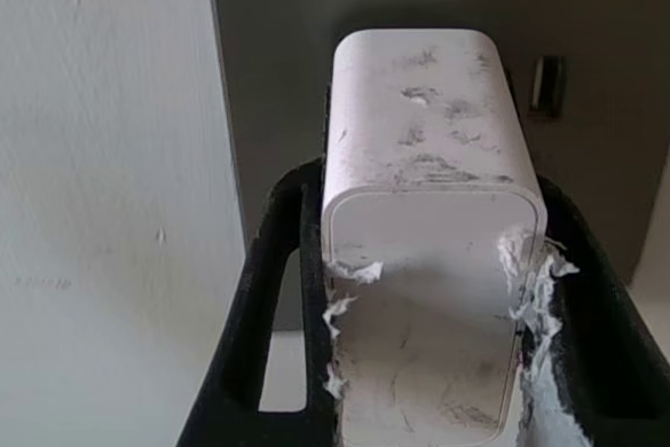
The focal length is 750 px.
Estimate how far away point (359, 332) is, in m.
0.107
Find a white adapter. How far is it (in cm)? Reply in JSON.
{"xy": [431, 193], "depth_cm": 9.7}
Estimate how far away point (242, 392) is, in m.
0.086
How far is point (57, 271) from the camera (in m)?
0.179
